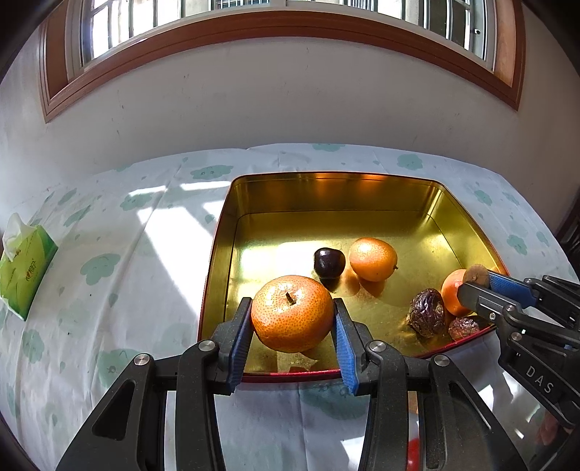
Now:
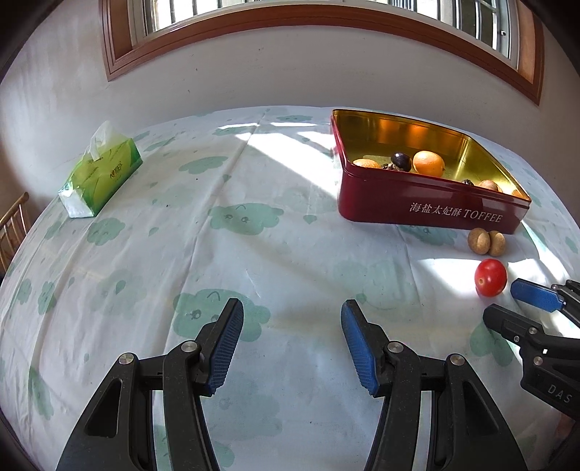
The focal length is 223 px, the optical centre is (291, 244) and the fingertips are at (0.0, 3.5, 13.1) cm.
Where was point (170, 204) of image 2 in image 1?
[71, 331]
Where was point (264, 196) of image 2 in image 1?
[145, 339]
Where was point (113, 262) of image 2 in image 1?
[45, 390]
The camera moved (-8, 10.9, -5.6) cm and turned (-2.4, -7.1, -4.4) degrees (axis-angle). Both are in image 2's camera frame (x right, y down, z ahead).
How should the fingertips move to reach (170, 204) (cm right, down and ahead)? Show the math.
In image 1: (71, 331)
Lens distortion: too large to triangulate
Depth by eye ≈ 21.3 cm
Right of the camera ≈ -13.1 cm
Down from the camera ≈ -4.4 cm
From the fingertips = (right, down, depth) − fingertips = (-13.1, -4.4, 21.3) − (0.0, 3.5, 13.1) = (-13.1, -7.9, 8.2) cm
Between the fingers? no
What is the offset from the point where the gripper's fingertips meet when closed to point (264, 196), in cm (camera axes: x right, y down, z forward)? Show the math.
In image 1: (145, 339)
Lens distortion: too large to triangulate
Depth by eye ≈ 21.2 cm
Right of the camera = (x − centre x) × depth ÷ focal length = (264 − 291) × 21.2 ÷ 223 = -2.6 cm
Down from the camera = (y − centre y) × depth ÷ focal length = (196 − 244) × 21.2 ÷ 223 = -4.6 cm
From the fingertips = (right, down, depth) − fingertips = (-2.6, -4.6, 21.2) − (0.0, 3.5, 13.1) = (-2.6, -8.1, 8.1) cm
Between the fingers? no
